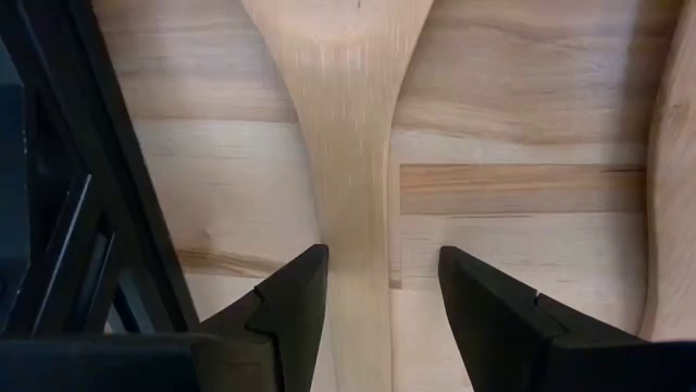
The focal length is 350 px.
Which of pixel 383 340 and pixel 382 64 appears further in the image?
pixel 383 340

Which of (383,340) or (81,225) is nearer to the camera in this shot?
(81,225)

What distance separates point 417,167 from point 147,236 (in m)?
0.088

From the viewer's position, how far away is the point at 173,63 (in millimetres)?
97

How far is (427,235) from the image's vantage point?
0.100m

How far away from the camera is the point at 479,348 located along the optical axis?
0.078m

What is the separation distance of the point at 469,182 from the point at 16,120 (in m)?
0.111

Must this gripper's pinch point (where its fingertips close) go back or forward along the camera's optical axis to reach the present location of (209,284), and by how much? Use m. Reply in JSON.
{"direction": "forward", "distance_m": 0.025}

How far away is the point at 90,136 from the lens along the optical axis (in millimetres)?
93

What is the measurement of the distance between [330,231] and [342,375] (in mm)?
63

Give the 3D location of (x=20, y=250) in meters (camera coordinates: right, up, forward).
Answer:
(-0.079, -0.012, 0.084)

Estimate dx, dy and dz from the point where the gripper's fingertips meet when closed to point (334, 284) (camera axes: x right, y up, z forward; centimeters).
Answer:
(-1.5, -0.8, 0.2)

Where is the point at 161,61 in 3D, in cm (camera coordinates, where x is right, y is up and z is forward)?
(-5.3, 3.8, 9.7)

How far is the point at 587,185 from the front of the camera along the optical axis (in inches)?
3.39

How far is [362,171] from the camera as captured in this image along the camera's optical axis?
3.66 inches

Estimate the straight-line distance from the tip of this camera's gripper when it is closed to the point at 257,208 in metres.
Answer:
0.043

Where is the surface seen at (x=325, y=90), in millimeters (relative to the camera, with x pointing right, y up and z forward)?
(-6, 27, 86)

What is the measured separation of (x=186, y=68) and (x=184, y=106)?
0.44 inches

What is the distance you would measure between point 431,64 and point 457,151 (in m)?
0.022

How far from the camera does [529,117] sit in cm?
8.2

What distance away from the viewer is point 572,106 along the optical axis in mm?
80

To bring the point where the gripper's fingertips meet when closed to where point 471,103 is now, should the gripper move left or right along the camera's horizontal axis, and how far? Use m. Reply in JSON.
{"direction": "right", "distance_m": 0.018}

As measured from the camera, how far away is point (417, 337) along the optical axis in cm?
11.7

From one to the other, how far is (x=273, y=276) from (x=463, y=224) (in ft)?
0.173
